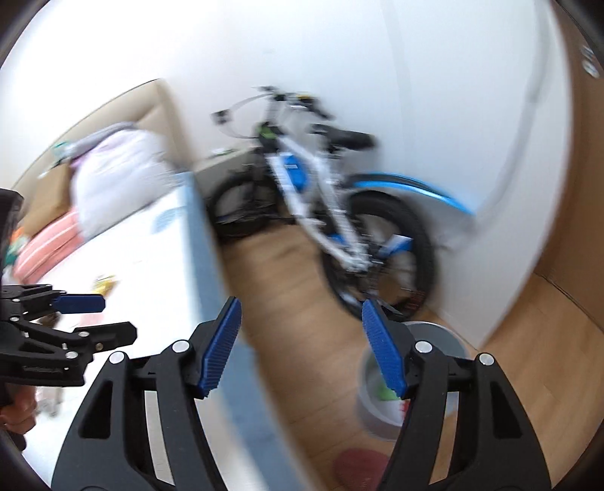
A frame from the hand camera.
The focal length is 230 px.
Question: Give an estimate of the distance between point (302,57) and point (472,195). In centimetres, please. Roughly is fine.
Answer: 77

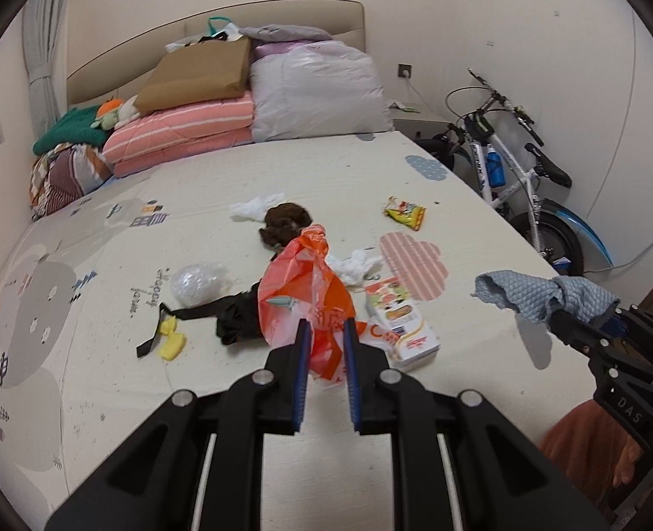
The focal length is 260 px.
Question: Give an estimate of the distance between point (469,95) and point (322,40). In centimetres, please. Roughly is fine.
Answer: 85

